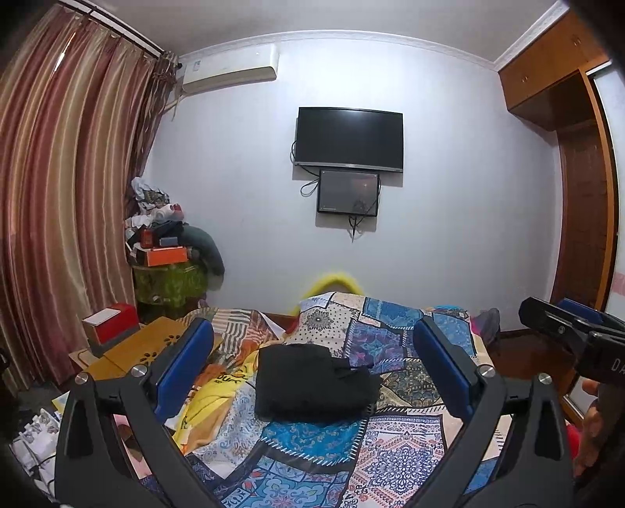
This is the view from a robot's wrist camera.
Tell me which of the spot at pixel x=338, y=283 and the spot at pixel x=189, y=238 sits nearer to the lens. The spot at pixel x=189, y=238
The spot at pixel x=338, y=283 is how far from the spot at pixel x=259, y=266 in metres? 0.58 m
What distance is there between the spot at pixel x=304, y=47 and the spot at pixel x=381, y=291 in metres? 2.04 m
